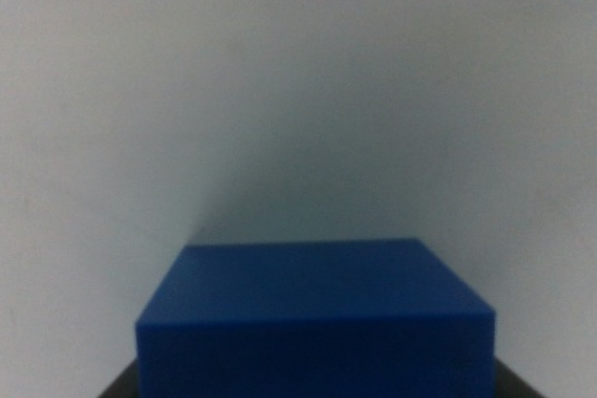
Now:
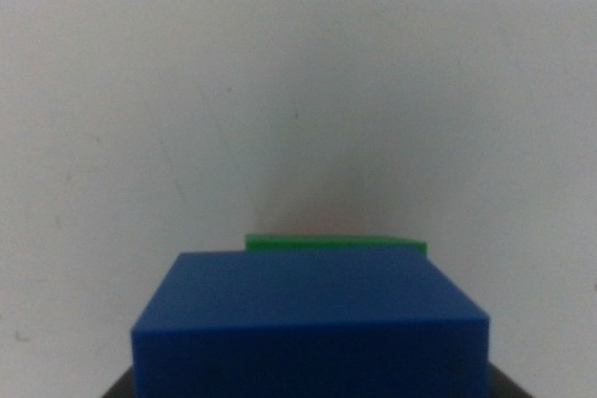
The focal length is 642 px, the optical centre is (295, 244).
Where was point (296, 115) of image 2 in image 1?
out of view
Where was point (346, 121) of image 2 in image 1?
out of view
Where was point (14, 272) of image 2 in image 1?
out of view
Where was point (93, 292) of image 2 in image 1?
out of view
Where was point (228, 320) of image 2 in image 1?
on the gripper
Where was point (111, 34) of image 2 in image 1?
out of view
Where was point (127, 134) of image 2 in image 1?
out of view
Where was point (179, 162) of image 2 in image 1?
out of view
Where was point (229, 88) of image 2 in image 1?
out of view
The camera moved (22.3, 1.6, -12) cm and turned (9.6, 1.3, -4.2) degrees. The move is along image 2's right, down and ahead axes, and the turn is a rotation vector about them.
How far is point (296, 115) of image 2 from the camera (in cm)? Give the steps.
Same point in image 1: out of view, so can't triangulate
Depth: about 26.8 cm
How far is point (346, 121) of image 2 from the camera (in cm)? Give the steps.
Same point in image 1: out of view, so can't triangulate
Depth: about 26.9 cm
